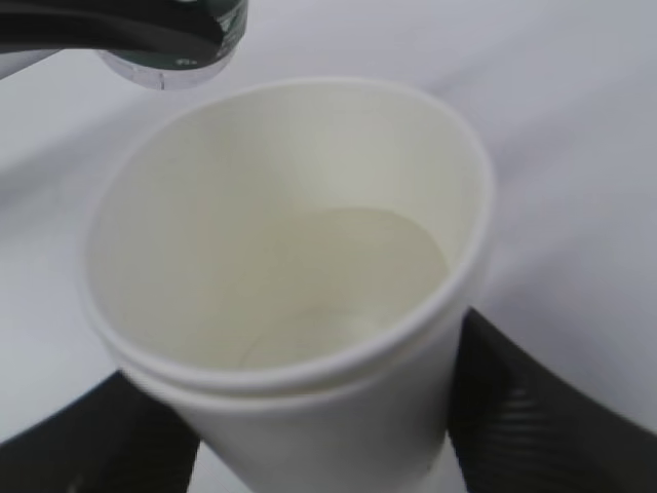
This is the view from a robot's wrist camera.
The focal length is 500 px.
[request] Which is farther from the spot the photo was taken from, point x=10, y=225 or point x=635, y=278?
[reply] Point x=10, y=225.
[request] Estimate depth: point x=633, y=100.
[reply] 268 millimetres.
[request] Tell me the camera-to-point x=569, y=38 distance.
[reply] 324 millimetres.
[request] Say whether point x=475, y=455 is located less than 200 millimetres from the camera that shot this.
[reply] Yep.
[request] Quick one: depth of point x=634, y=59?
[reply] 291 millimetres.
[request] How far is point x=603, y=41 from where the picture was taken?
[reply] 311 millimetres.
